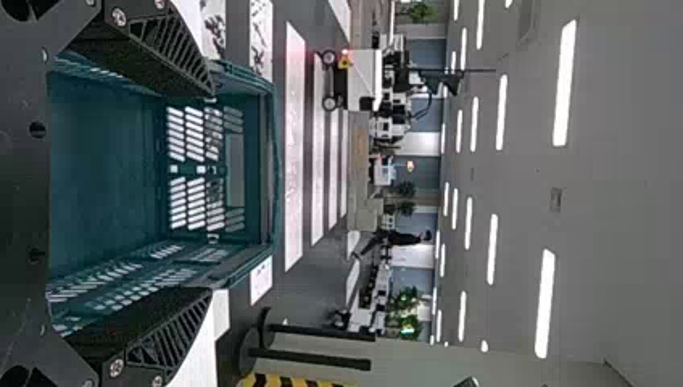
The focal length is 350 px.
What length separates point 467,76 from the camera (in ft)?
30.519

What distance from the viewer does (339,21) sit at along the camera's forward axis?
16.870ft

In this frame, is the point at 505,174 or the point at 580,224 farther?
the point at 505,174

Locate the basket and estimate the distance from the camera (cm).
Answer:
[269,162], 45.2 cm

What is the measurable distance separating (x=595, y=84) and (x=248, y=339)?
11.735 ft

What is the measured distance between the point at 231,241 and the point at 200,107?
6.62 inches

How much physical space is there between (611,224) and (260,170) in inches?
128.03

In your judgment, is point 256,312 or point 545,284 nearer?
point 256,312

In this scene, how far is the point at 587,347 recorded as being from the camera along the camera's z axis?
9.774 feet

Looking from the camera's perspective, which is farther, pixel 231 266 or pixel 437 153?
pixel 437 153

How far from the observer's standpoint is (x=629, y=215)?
8.345 ft

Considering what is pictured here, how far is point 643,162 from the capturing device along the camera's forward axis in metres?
2.419

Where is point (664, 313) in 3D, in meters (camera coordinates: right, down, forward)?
(2.027, 0.766, 2.179)

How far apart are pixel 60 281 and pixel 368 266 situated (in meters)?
11.309

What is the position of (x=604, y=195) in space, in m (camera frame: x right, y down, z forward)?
(2.168, 0.033, 2.852)

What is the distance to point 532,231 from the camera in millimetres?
4359

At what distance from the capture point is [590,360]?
2.932 m

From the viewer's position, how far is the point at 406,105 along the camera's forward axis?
9.752m
